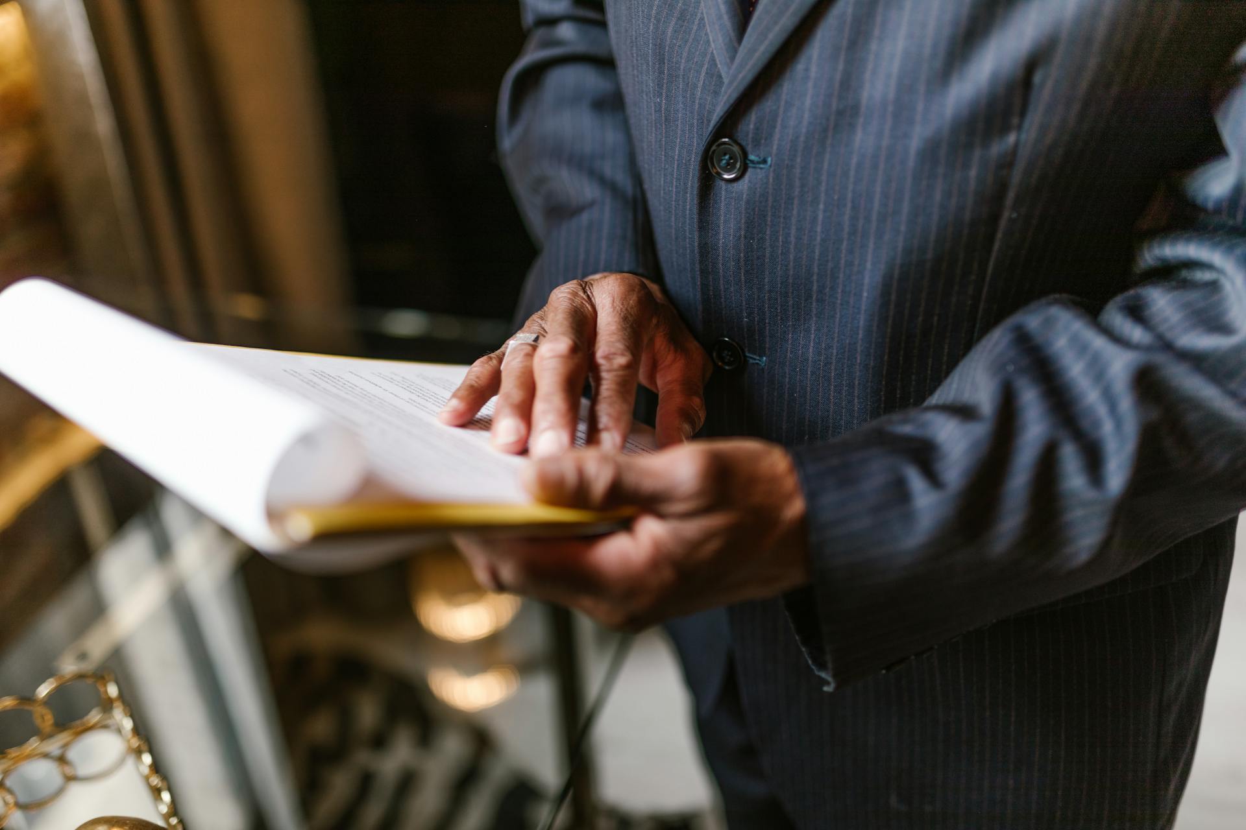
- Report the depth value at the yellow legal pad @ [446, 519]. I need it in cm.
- In this image, the depth of the yellow legal pad @ [446, 519] is roughly 45.4 cm.
